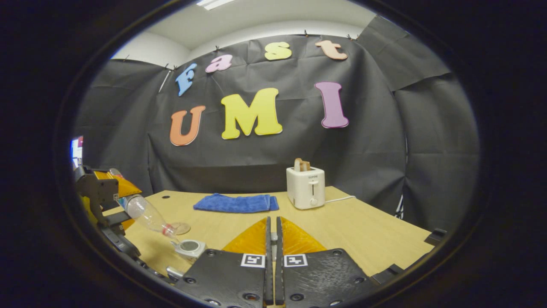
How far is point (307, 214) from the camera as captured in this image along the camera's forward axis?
45.9cm

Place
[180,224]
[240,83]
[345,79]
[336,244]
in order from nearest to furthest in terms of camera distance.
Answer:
[336,244] < [180,224] < [345,79] < [240,83]

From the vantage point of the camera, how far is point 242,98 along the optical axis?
0.735 metres

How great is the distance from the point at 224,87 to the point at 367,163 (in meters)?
1.000

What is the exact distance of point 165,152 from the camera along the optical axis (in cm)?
80.5

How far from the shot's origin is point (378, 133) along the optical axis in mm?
583

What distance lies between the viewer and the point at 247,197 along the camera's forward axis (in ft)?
2.064

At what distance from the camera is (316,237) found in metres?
0.305

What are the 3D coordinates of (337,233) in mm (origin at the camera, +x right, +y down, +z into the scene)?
(173, 198, 301)

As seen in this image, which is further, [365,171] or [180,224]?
[365,171]

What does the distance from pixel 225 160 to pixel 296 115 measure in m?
0.481

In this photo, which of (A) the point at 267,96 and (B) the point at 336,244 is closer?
(B) the point at 336,244

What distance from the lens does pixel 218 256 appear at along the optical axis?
0.213 ft

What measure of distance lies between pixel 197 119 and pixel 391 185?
1287mm

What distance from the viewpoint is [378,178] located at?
608 millimetres

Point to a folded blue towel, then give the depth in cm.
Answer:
(236,202), 58.5 cm

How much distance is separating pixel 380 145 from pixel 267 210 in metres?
0.687

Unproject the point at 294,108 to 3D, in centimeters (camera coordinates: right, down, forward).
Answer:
(12.4, -35.2, 68.4)
